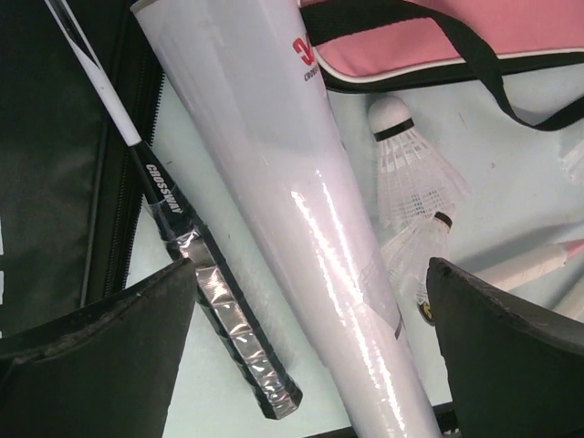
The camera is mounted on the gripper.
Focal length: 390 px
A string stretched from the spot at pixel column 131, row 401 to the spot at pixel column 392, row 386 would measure 0.189 meters.
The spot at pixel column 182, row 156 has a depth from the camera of 0.217 meters.
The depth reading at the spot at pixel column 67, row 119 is 0.184 meters.
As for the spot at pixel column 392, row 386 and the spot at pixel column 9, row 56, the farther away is the spot at pixel column 392, row 386.
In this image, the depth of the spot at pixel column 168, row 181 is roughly 0.198 meters.
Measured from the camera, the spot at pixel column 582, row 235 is 0.417 meters away.
